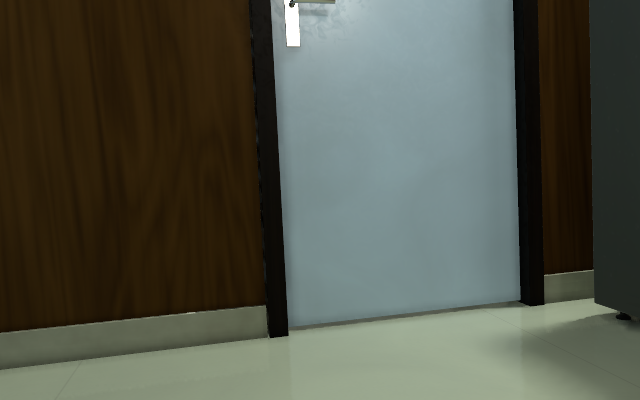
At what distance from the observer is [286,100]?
4.753ft

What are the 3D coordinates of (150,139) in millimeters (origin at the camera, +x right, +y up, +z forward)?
(-464, 166, 1353)

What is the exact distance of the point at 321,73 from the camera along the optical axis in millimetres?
1467

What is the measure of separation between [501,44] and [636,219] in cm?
66.7

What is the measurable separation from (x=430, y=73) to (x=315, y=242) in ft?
2.086

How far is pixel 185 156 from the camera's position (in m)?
1.375

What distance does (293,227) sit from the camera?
1.471 m

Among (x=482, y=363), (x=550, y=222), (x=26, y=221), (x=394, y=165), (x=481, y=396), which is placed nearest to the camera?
(x=481, y=396)

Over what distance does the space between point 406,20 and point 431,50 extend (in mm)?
120

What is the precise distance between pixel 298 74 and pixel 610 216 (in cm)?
98.6

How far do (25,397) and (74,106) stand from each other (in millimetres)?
719

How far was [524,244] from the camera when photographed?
5.319 ft

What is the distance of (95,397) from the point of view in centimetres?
109.7

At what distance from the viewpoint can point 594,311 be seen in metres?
1.530

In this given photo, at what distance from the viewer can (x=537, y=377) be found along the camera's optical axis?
1.087m

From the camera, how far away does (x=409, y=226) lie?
5.089 feet

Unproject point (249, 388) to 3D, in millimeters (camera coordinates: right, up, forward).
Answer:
(-157, -421, 1104)

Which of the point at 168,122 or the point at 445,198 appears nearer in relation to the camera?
the point at 168,122

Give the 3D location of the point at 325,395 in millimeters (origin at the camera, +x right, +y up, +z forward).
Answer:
(12, -416, 1051)

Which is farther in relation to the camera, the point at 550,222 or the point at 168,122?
the point at 550,222

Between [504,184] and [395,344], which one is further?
[504,184]

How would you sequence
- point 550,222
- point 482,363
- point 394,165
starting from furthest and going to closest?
point 550,222 → point 394,165 → point 482,363

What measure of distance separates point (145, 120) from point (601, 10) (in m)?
1.312
